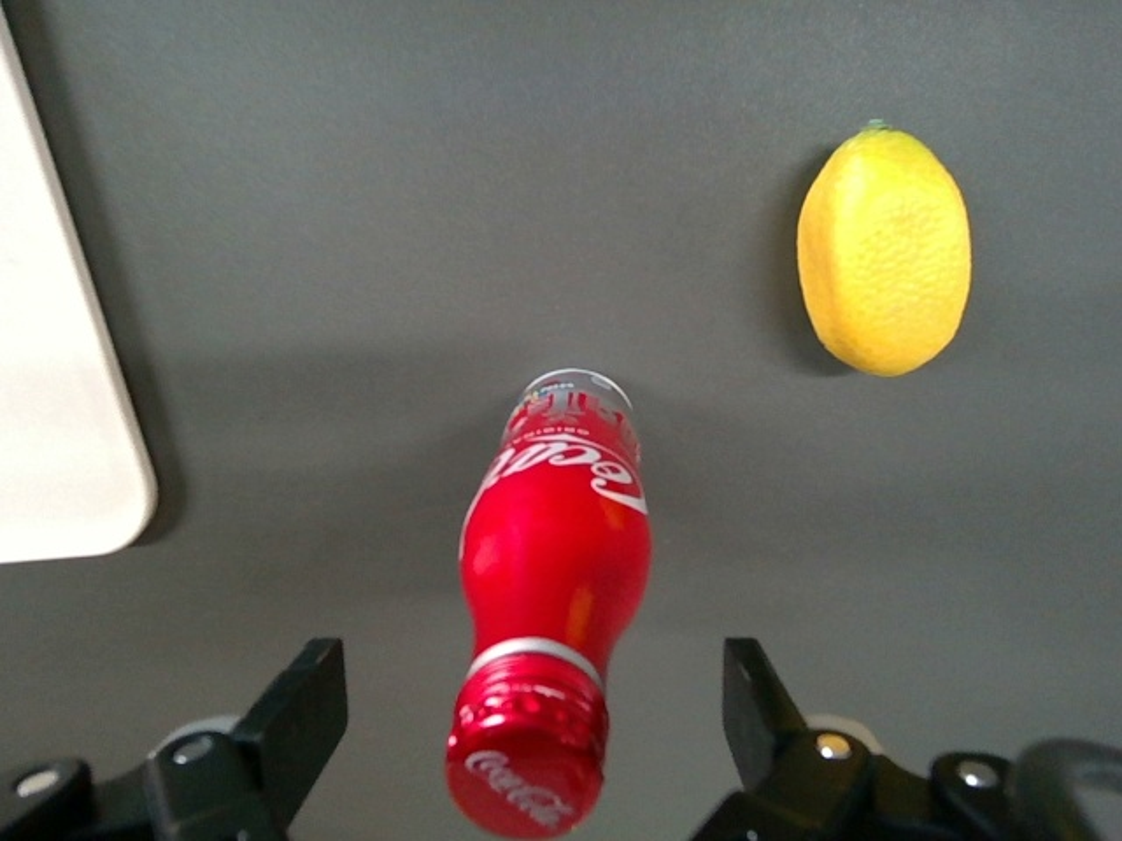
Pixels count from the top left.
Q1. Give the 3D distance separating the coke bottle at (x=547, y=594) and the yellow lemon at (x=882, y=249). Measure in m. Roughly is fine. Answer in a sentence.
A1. The coke bottle at (x=547, y=594) and the yellow lemon at (x=882, y=249) sit about 0.16 meters from each other.

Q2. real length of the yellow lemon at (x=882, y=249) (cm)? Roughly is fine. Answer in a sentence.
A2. In real life, the yellow lemon at (x=882, y=249) is about 9 centimeters long.

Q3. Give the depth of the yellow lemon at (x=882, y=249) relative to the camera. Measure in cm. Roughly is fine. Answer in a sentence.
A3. The yellow lemon at (x=882, y=249) sits 22 centimeters from the camera.

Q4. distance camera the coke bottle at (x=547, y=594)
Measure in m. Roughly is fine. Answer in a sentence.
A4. Relative to the camera, the coke bottle at (x=547, y=594) sits at a depth of 0.14 meters.

